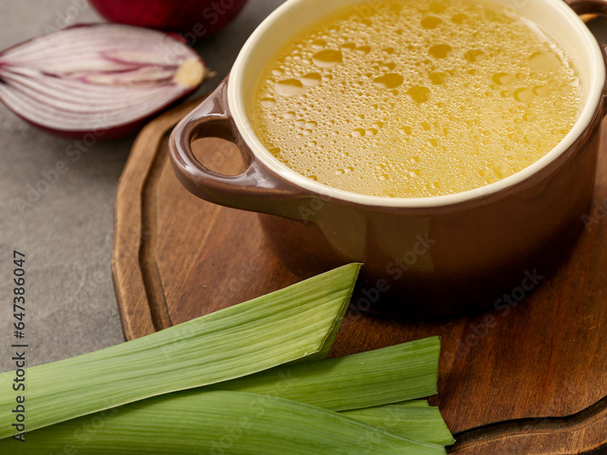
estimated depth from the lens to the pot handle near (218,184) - 33.8 centimeters.
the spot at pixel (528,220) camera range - 35.3 centimeters.
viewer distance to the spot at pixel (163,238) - 39.5 centimeters.
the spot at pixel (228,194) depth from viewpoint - 34.0 centimeters.
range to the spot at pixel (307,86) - 37.9 centimeters.
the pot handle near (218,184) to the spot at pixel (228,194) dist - 0.4 centimeters.
